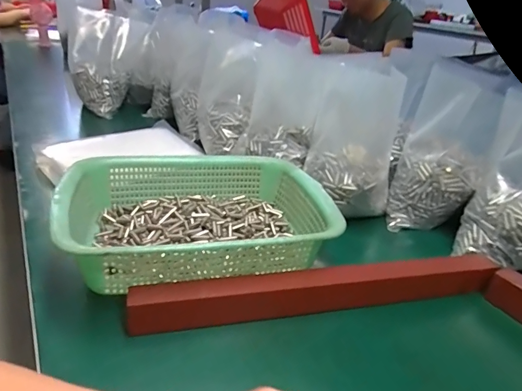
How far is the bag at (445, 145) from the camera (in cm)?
53.7
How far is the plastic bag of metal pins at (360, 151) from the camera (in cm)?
53.0
